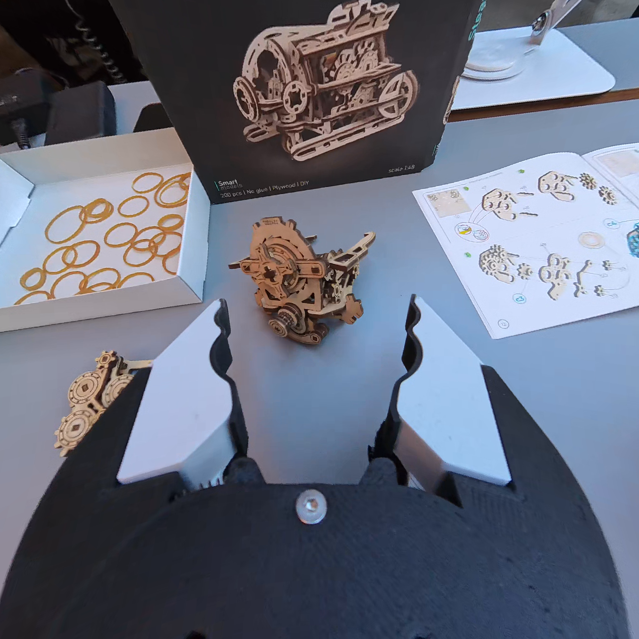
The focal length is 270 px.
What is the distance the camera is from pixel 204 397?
7.7cm

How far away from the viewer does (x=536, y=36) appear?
312 millimetres

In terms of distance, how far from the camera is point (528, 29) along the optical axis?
0.33m

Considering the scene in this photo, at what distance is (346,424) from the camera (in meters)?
0.15

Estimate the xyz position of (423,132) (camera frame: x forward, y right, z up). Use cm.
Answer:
(20.9, 8.1, 14.6)

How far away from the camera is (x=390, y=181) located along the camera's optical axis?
23.9 centimetres

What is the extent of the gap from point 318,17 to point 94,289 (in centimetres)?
22.9

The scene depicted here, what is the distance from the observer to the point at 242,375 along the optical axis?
0.548ft

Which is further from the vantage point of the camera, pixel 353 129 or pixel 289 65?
pixel 353 129

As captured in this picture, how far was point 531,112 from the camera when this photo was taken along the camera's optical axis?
27.2 cm

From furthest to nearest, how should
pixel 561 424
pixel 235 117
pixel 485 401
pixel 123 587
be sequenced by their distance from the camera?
1. pixel 235 117
2. pixel 561 424
3. pixel 485 401
4. pixel 123 587

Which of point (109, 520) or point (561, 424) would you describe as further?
point (561, 424)

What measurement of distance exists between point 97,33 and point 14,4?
251 mm

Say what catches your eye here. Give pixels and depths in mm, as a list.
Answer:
- half-built wooden model (301, 280): 141 mm

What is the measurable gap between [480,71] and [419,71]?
0.20 metres

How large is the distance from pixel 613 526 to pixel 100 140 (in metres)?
0.43

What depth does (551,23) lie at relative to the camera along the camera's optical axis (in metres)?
0.30

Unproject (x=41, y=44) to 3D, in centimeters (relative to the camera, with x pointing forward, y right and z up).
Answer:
(124.9, -129.4, 128.3)
